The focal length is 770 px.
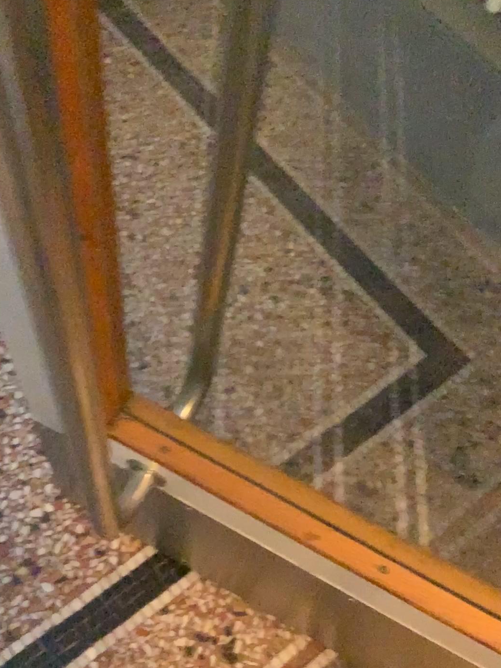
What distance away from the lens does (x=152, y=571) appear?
3.68 feet

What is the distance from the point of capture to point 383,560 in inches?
28.9

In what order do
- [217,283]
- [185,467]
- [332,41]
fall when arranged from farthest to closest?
[332,41] → [185,467] → [217,283]

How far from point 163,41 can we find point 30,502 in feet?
3.39

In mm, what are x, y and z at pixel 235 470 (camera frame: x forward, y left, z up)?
(760, 15, -136)

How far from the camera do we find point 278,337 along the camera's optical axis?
1341 mm

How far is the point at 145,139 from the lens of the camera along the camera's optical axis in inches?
60.3

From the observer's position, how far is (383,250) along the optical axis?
1451 mm

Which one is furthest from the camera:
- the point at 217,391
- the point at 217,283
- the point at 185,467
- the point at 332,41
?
the point at 332,41

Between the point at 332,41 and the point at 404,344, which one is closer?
the point at 404,344

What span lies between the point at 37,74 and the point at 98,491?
41 cm

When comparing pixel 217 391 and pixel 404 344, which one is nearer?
pixel 217 391

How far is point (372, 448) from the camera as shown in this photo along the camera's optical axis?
1260mm

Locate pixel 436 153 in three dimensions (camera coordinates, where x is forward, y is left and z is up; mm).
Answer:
(1481, -354, 342)

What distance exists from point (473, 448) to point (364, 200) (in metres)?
0.53

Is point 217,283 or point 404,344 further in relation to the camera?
point 404,344

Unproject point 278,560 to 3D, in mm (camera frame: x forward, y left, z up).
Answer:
(864, -32, -256)

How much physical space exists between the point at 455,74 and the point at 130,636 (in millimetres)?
1057

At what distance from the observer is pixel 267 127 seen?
1.58 meters

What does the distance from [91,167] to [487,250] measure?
1146mm

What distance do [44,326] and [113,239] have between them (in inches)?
3.7

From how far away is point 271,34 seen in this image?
1.61 meters

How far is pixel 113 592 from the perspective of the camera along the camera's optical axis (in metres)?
1.10
